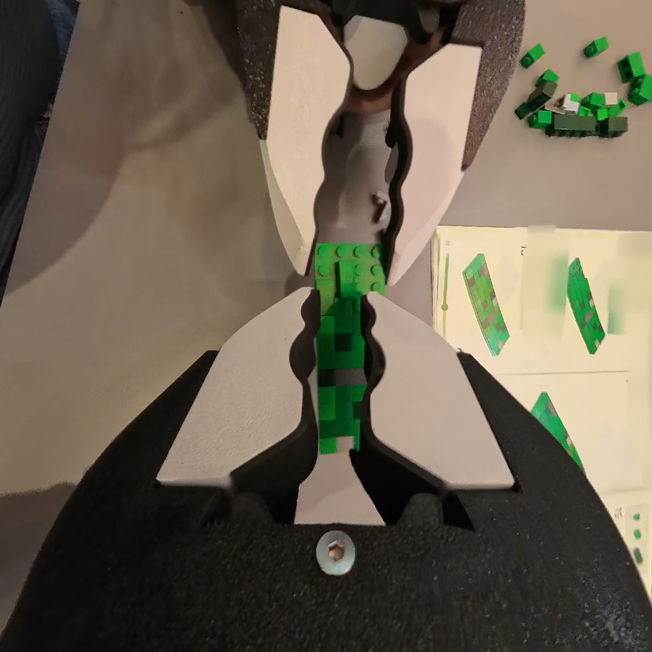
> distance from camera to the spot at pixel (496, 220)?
~224 millimeters
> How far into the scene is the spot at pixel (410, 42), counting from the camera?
~136 millimeters
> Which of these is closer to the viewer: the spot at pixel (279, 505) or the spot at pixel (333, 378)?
the spot at pixel (333, 378)
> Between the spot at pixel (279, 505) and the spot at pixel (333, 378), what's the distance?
~113 millimeters
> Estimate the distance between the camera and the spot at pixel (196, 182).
~200 millimeters
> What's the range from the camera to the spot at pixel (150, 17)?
~192 millimeters
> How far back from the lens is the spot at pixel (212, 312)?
~205 millimeters
